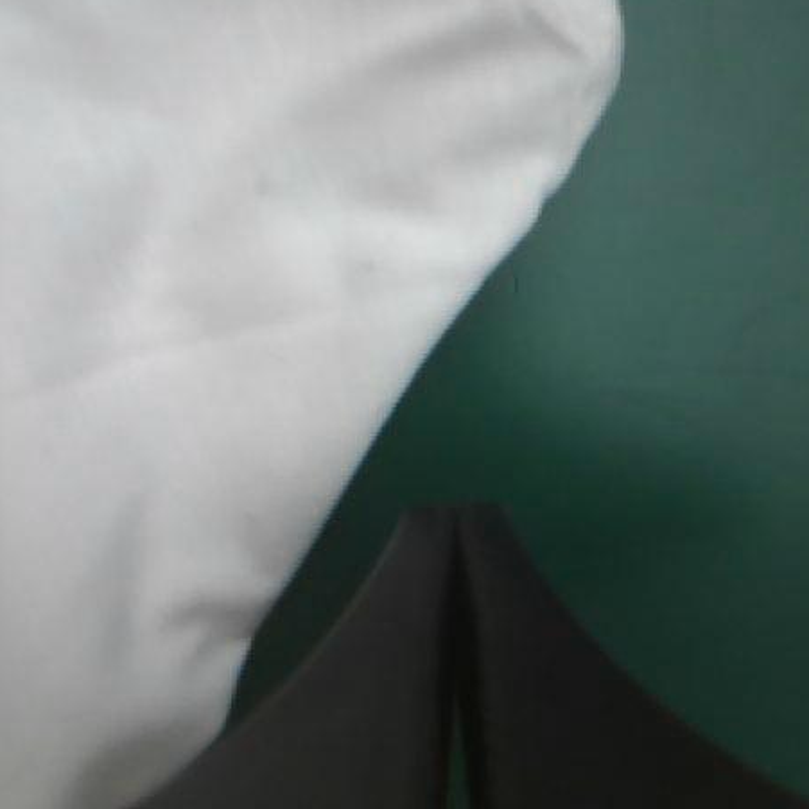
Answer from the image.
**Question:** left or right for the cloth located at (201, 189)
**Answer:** left

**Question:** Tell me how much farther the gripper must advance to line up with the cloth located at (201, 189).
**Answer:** approx. 3.3 centimeters

